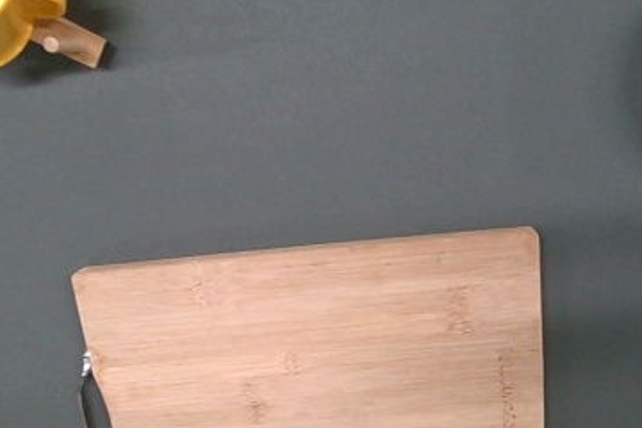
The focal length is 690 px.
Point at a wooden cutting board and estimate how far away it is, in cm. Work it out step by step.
Location: (323, 391)
Edge pixels: (110, 413), (541, 375)
Apparent span = sqrt((541 - 110)^2 + (413 - 375)^2) = 433 px
Real span ≈ 32.4 cm
Distance from the camera = focal length * real span / apparent span = 690 * 32.4 / 433 = 51.6 cm
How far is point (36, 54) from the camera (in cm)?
46.4
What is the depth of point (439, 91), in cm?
46.2
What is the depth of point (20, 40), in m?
0.42
